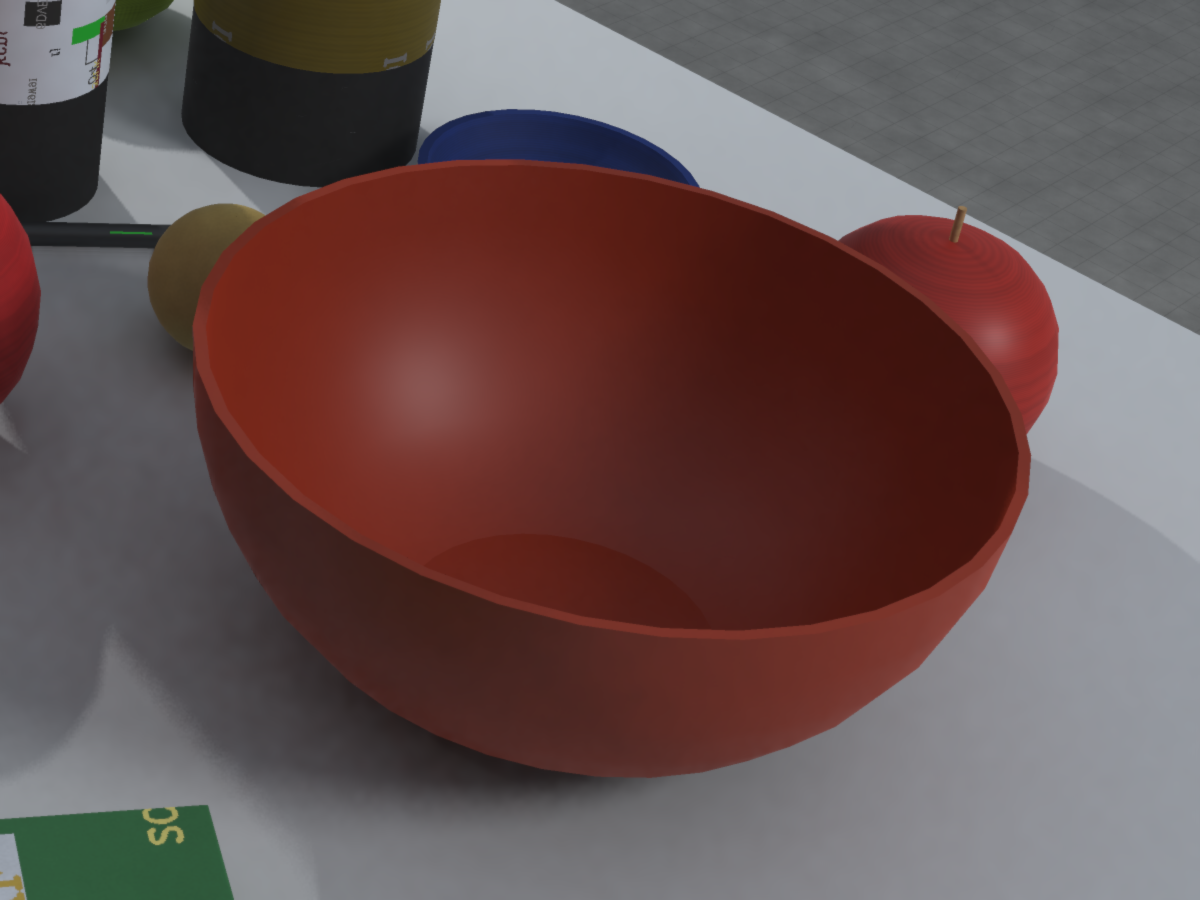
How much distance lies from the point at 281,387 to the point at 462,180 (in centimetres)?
7.5

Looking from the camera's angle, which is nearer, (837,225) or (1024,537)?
(1024,537)

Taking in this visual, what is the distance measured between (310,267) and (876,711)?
182 millimetres

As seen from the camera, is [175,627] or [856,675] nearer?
[856,675]

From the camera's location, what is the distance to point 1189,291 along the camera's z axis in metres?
2.316

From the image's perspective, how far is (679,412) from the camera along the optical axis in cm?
74.6

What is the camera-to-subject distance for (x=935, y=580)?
2.218 ft

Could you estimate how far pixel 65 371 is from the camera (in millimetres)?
758

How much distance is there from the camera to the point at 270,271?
2.258 ft

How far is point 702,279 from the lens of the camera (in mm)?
743

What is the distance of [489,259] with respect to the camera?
737 millimetres

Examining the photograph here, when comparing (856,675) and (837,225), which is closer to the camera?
(856,675)

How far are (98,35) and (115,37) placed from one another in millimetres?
127

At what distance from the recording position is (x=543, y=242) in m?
0.740

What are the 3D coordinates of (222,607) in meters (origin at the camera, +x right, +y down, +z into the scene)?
(-0.093, 0.039, 0.687)

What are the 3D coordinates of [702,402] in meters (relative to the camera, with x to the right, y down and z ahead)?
(0.027, -0.013, 0.745)

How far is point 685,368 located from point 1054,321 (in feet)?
0.352
